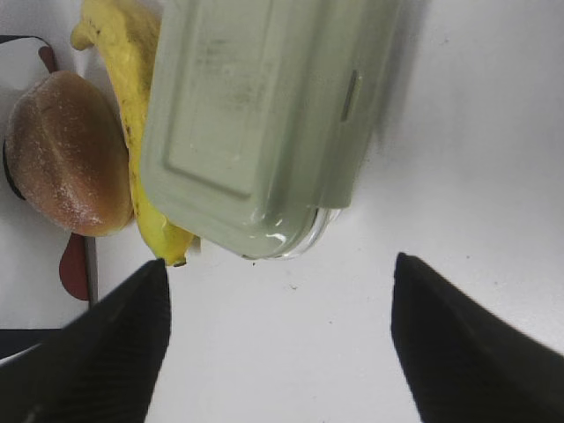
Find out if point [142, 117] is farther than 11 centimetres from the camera yes
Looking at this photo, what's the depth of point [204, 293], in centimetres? Depth: 27.2 centimetres.
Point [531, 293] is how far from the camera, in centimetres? Around 17.3 centimetres.
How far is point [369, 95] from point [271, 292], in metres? Around 0.128 metres.
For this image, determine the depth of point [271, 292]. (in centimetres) That's 24.3 centimetres.
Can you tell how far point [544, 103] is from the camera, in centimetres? I'd say 16.9 centimetres.
